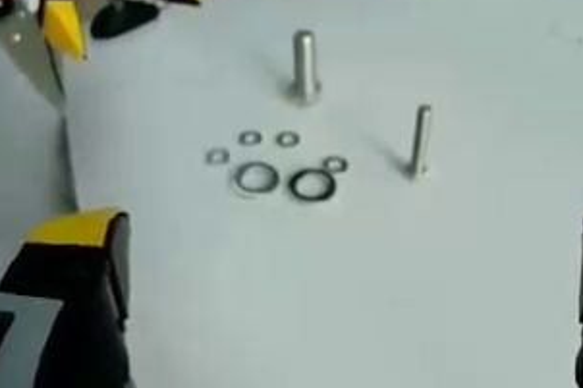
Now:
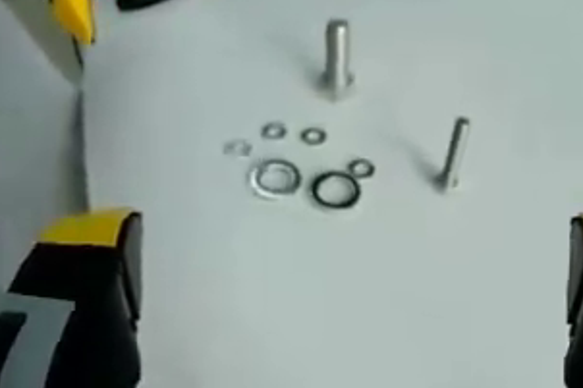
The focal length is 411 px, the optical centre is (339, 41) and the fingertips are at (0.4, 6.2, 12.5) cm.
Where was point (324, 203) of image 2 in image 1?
[301, 197]
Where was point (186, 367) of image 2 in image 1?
[178, 362]
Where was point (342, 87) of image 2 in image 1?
[311, 94]
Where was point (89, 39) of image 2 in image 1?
[81, 56]
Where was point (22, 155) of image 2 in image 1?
[11, 176]
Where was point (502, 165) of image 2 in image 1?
[469, 152]
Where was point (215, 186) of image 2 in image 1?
[198, 190]
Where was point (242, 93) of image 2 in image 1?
[217, 106]
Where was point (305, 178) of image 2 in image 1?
[283, 177]
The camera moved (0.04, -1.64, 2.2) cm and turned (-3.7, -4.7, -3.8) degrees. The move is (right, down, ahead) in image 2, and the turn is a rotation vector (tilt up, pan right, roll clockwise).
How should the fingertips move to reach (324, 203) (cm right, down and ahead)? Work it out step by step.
Same point in image 1: (301, 197)
Lens distortion: small
Without the rotation = (301, 197) rotated by (3.7, 4.7, 3.8) degrees = (326, 165)
Parallax in y = 165 - 203 = -38 px
Pixels from centre = 165 - 41 = 124 px
Depth = (focal length * move down - pixels from centre * move ahead) / parallax = (411 * (-1.64) - 124 * 2.2) / (-38) = (-674.04 - 272.8) / (-38) = -946.84 / (-38) = 24.9 cm
Right of the camera ≈ -1.0 cm
Down from the camera ≈ 10.4 cm
From the fingertips = (right, down, depth) - fingertips = (-1.0, 10.4, 24.9) - (0.4, 6.2, 12.5) = (-1.4, 4.2, 12.4) cm
Between the fingers? no
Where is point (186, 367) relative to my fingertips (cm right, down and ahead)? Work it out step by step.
Same point in image 1: (178, 362)
Lens distortion: too large to triangulate
Estimated depth ≈ 14.9 cm
Right of the camera ≈ -7.9 cm
Down from the camera ≈ 16.7 cm
From the fingertips = (right, down, depth) - fingertips = (-7.9, 16.7, 14.9) - (0.4, 6.2, 12.5) = (-8.3, 10.5, 2.4) cm
Between the fingers? no
